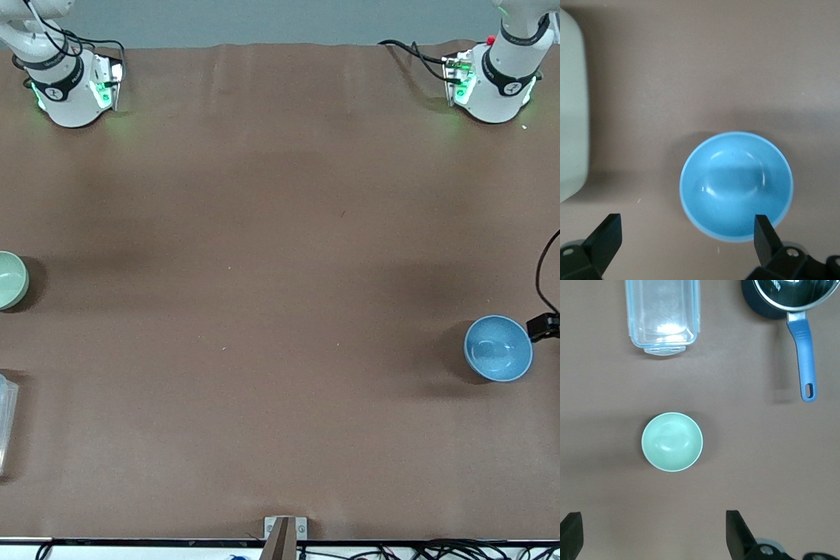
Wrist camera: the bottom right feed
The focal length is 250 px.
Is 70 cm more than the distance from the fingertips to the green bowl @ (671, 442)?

Yes.

